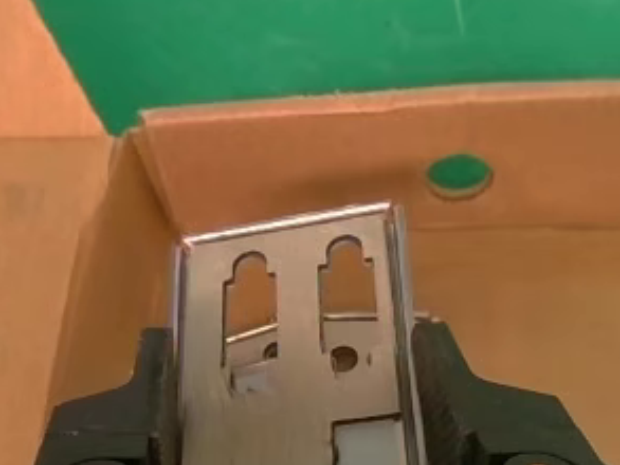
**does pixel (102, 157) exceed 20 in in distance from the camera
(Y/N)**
N

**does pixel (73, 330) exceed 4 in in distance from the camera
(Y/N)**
Y

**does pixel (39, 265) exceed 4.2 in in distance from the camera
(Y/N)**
Y

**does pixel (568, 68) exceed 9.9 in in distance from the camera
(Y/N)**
Y

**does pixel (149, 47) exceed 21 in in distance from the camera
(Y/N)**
N

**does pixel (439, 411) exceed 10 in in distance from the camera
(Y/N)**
N

